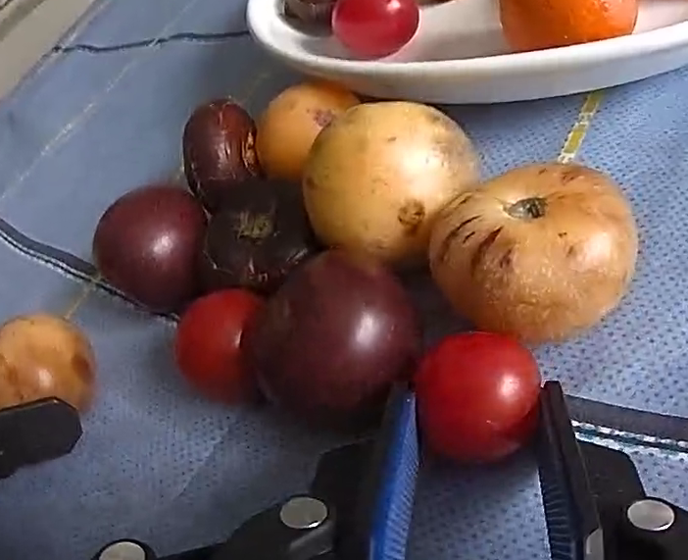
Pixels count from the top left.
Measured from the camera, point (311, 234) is seventeen centimetres away.
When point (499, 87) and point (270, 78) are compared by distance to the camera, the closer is point (499, 87).
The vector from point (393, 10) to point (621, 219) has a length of thirteen centimetres.
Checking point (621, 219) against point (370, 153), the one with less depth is point (621, 219).
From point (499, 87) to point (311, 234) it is seven centimetres.
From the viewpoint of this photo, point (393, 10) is twenty-one centimetres away.
